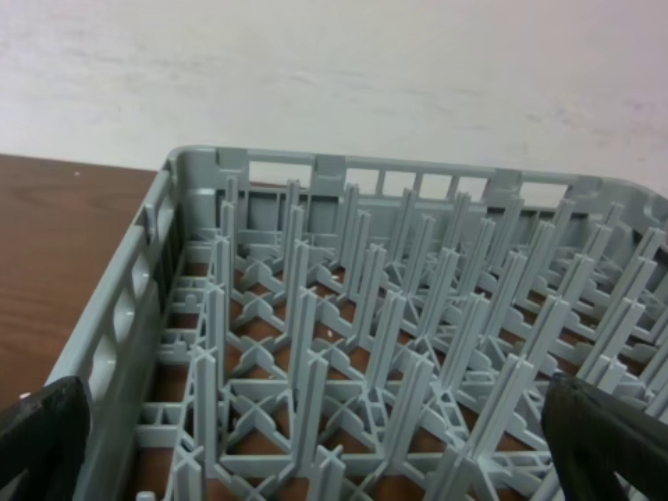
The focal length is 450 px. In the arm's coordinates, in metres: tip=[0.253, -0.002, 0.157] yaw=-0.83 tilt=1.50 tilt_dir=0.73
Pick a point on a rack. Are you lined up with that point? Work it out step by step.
Rack: pixel (432, 291)
Where the gripper would land if it went straight down: below the image
Gap right in the image ≈ 0.099 m
Gap up in the image ≈ 0.224 m
Image right, in the arm's axes = (cos(yaw), sin(yaw)) = (cos(-0.83), sin(-0.83)) = (0.675, -0.738)
Image up, in the arm's axes = (-sin(yaw), cos(yaw)) = (0.738, 0.675)
Move = gap right × image right + gap up × image up = 0.099 × (0.675, -0.738) + 0.224 × (0.738, 0.675) = (0.232, 0.078) m
Goal = tip + move = (0.253, -0.002) + (0.232, 0.078) = (0.485, 0.076) m
Distance to move = √(0.232² + 0.078²) = 0.245 m
Lined up (within 0.02 m)? 0.245 ≥ 0.02, so no
